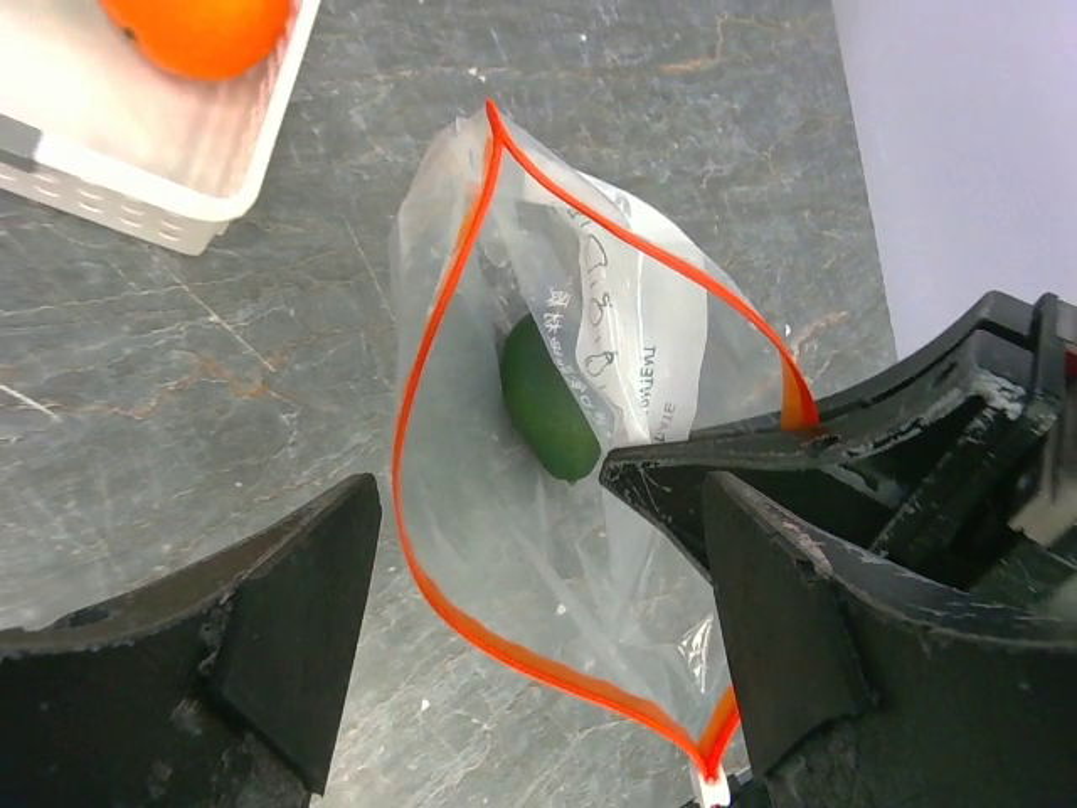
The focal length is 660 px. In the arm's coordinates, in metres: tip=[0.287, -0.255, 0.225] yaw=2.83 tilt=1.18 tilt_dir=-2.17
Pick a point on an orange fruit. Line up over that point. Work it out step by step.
Orange fruit: at (211, 41)
Spot straight below the gripper: (297, 519)
Gap right in the image ≈ -0.066 m
Gap up in the image ≈ 0.191 m
Image right, in the arm's axes = (cos(yaw), sin(yaw)) = (cos(2.83), sin(2.83)) = (-0.952, 0.307)
Image up, in the arm's axes = (-sin(yaw), cos(yaw)) = (-0.307, -0.952)
Move = gap right × image right + gap up × image up = -0.066 × (-0.952, 0.307) + 0.191 × (-0.307, -0.952) = (0.004, -0.202) m
Goal = tip + move = (0.287, -0.255) + (0.004, -0.202) = (0.291, -0.457) m
Length of the move = √(0.004² + (-0.202)²) = 0.202 m
Already lined up (within 0.02 m)? 0.202 ≥ 0.02, so no
